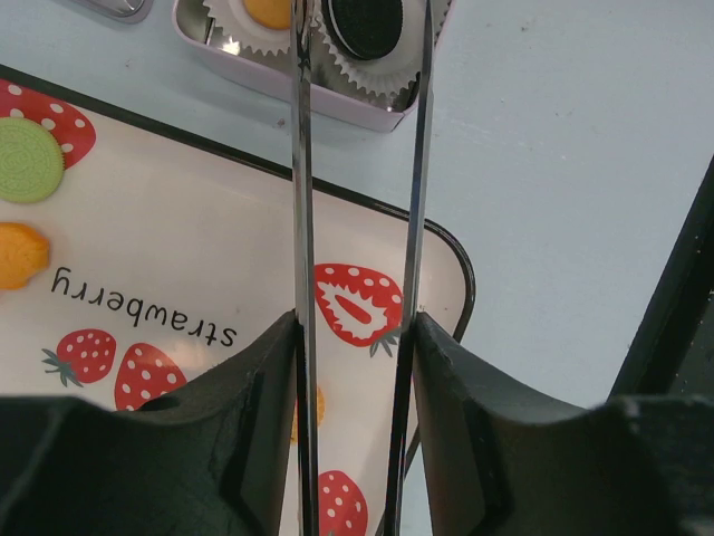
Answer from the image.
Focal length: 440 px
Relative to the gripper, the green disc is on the left.
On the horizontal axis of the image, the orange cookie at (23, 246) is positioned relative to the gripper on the left.
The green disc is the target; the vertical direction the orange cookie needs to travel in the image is up.
